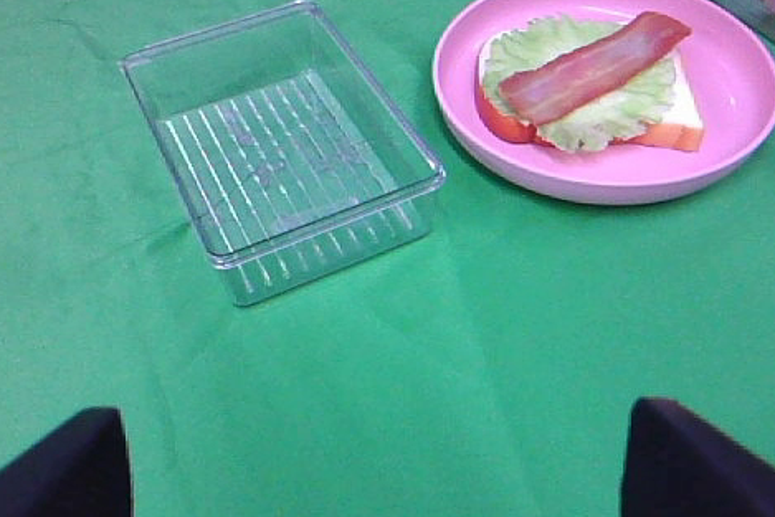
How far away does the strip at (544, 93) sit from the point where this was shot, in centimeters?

50 cm

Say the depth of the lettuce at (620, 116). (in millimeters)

492 mm

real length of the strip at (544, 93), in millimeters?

124 mm

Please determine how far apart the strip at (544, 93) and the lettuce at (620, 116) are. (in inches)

2 in

